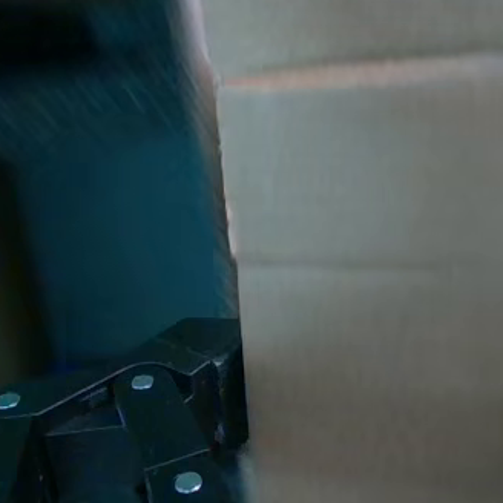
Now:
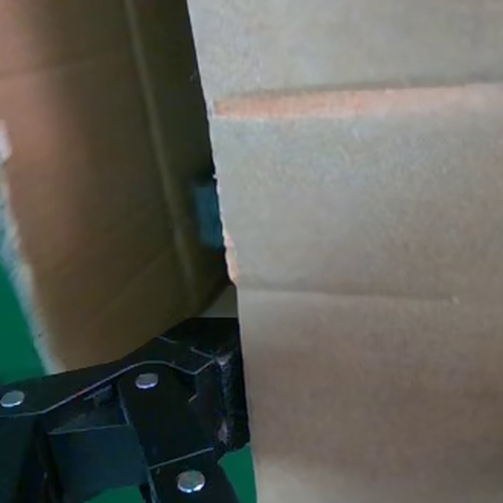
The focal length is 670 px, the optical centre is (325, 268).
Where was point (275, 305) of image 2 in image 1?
moved
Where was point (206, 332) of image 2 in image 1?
on the gripper
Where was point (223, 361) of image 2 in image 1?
on the gripper
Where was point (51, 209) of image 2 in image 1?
out of view
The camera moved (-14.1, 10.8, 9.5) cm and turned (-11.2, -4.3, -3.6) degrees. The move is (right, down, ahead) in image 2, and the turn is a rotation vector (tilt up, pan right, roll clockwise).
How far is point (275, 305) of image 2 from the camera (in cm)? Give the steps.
In image 1: it moved, so can't triangulate
Depth ≈ 12.8 cm
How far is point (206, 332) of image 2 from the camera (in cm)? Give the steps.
In image 1: it moves with the camera, so can't triangulate
Depth ≈ 14.5 cm
